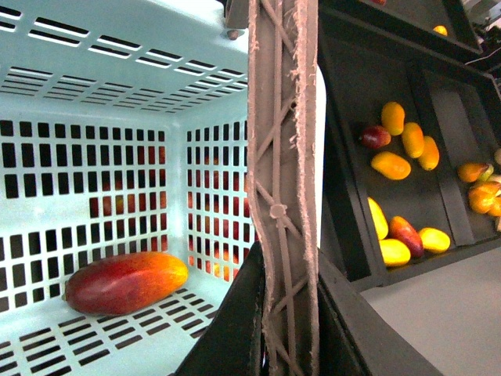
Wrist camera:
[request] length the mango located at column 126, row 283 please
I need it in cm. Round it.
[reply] 12 cm.
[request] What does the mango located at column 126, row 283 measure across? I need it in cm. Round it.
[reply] 6 cm.
